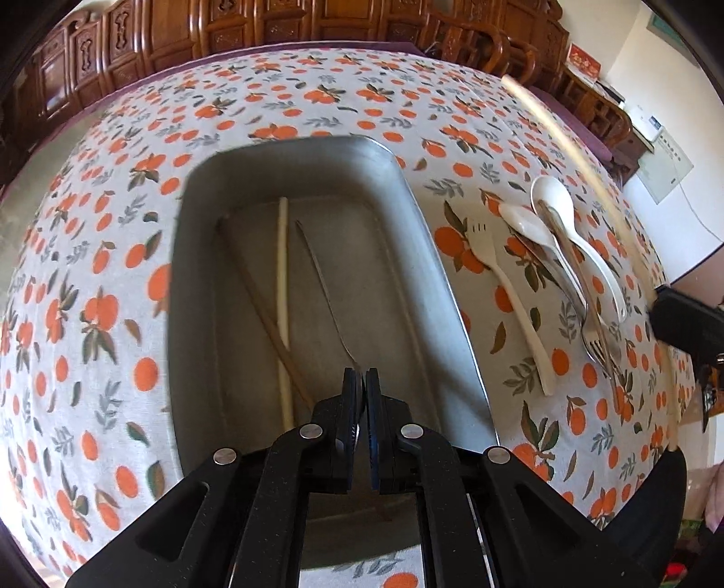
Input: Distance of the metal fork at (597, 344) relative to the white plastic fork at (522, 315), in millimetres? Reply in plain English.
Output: Between the white plastic fork at (522, 315) and the metal fork at (597, 344), the distance is 98 mm.
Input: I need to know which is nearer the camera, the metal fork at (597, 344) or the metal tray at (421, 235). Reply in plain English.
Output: In the depth comparison of the metal fork at (597, 344) and the metal tray at (421, 235), the closer one is the metal tray.
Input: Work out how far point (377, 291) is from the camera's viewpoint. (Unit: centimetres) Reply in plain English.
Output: Point (377, 291) lies at roughly 17.0 cm from the camera.
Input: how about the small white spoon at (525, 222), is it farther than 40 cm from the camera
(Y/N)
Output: N.
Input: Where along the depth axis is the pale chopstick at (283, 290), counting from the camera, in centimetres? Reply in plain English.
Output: Relative to the camera, the pale chopstick at (283, 290) sits at a depth of 15.9 cm.
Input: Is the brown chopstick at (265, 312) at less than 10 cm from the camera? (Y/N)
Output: N.
